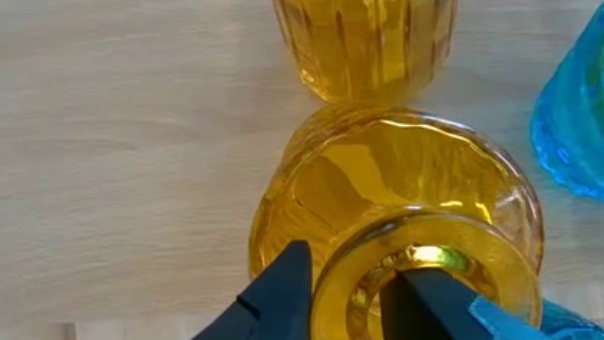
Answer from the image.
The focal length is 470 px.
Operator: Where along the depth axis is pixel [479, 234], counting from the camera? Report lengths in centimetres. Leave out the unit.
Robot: 9.3
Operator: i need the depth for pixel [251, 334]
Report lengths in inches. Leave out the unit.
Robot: 2.5
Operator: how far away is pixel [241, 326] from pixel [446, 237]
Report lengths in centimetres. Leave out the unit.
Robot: 4.8
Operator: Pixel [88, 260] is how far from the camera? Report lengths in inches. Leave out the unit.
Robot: 8.6
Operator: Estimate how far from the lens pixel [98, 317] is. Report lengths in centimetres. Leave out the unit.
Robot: 21.3
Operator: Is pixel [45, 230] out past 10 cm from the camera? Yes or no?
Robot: Yes.
